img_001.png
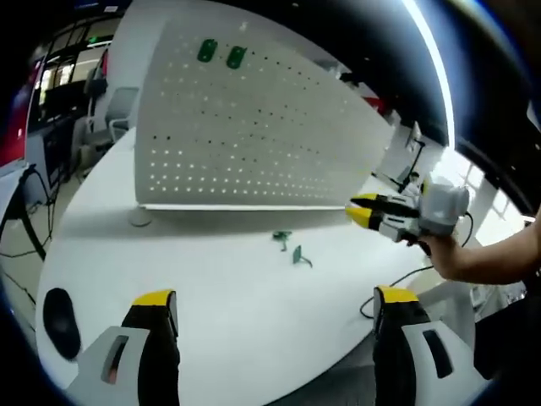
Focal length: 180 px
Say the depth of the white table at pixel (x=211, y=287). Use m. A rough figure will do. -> 0.24 m
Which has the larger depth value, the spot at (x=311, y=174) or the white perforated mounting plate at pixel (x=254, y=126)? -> the spot at (x=311, y=174)
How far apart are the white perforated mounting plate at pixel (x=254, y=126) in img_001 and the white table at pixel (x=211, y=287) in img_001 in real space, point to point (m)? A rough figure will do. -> 0.29 m
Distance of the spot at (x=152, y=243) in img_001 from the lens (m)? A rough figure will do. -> 0.25 m
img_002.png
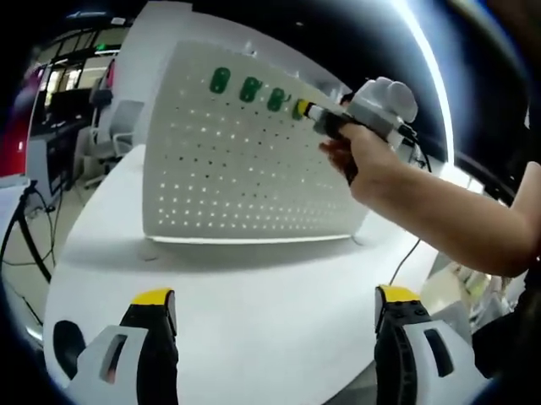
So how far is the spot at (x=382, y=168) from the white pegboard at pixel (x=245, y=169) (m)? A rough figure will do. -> 0.24 m
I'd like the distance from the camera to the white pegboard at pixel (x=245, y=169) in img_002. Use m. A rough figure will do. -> 0.32 m
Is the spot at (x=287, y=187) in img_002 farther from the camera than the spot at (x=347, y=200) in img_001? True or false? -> false
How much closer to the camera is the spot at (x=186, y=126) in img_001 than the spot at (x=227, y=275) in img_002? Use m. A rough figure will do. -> 0.06 m
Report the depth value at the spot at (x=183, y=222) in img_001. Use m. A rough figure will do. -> 0.33 m
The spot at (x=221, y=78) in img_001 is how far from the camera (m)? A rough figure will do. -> 0.23 m
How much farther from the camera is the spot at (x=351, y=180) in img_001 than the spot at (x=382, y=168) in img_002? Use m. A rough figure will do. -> 0.42 m
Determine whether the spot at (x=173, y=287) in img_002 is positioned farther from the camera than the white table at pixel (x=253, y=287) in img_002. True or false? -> false
